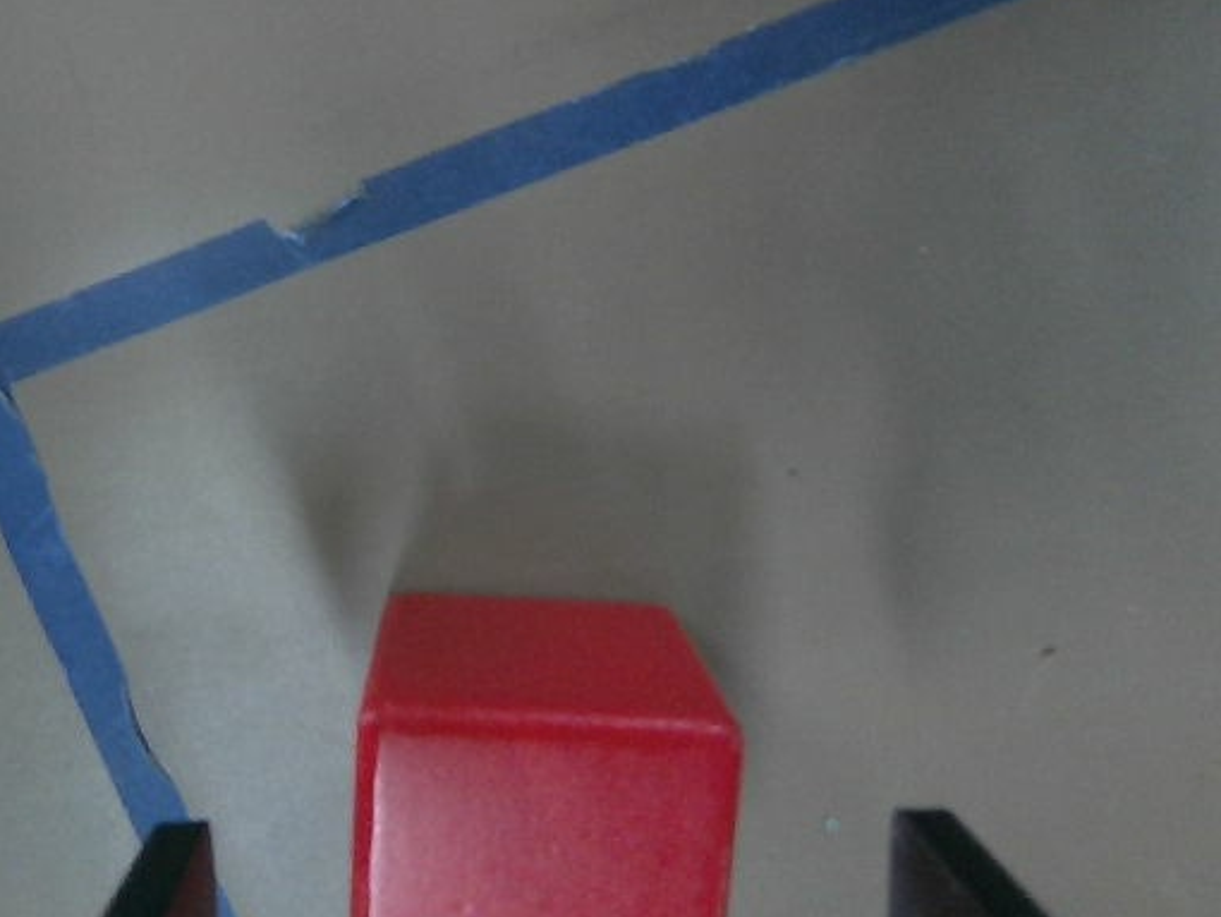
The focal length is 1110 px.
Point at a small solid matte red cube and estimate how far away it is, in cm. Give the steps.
Position in the image: (549, 743)
Opposite edges: (358, 802), (733, 816)
Span in the image = √((733 − 358)² + (816 − 802)²) = 375 px
Physical span ≈ 4.8 cm
Depth = focal length × physical span / span in the image = 1110 × 4.8 / 375 = 14.2 cm
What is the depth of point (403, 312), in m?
0.179
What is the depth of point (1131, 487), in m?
0.184
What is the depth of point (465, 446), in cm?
18.3
